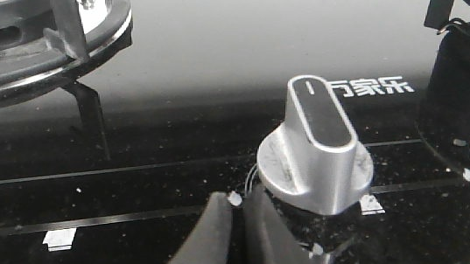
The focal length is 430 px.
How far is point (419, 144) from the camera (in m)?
0.19
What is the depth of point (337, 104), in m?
0.15
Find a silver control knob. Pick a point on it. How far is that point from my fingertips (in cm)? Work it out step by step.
Where the fingertips would meet: pixel (237, 223), depth ≈ 11.6 cm
Silver control knob: pixel (317, 155), depth ≈ 13.4 cm
Ahead = object depth - fingertip depth = 13.4 - 11.6 = 1.8 cm
Right of the fingertips ≈ 2.5 cm
Down from the fingertips ≈ -1.6 cm
Straight-line distance = sqrt(ahead^2 + right^2 + down^2) = sqrt(1.8^2 + 2.5^2 + (-1.6)^2) = 3.5 cm
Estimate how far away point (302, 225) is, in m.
0.15
